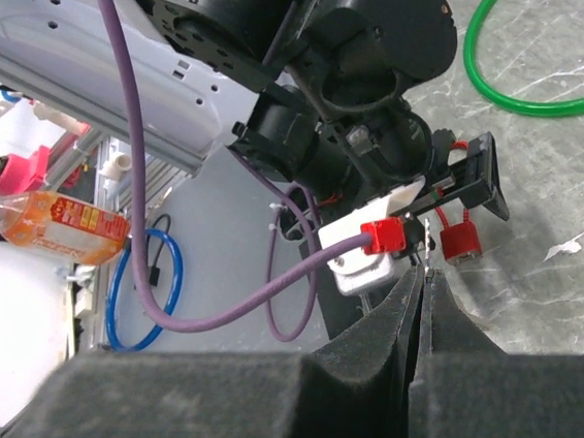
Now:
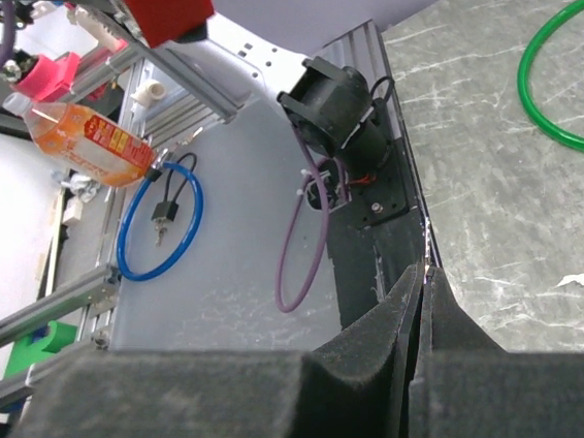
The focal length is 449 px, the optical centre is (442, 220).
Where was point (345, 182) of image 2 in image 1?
[314, 206]
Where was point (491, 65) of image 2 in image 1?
hidden
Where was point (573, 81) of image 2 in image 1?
[520, 50]
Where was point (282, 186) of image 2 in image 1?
[255, 226]
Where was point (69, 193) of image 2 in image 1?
[76, 286]
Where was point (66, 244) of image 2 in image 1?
[82, 337]
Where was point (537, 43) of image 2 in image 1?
[477, 23]
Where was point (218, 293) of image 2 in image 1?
[209, 349]
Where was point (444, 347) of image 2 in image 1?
on the gripper
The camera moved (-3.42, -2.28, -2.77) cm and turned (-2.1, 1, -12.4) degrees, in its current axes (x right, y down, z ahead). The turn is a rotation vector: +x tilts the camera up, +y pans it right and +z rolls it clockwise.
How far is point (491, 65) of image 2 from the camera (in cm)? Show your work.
Match in image 1: hidden, so can't triangulate
Depth ≈ 58.4 cm
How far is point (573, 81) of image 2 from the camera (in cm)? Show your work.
Match in image 1: (520, 50)
Lens distortion: small
Without the rotation = (520, 50) rotated by (2.1, -1, 12.4) degrees = (550, 52)
Shift in y = 52 - 81 = -29 px
Pixels from centre = 52 - 220 = -168 px
Depth = (focal length * move down - pixels from centre * move ahead) / shift = (449 * (-2.28) - (-168) * (-2.77)) / (-29) = (-1023.72 - 465.36) / (-29) = -1489.08 / (-29) = 51.3 cm
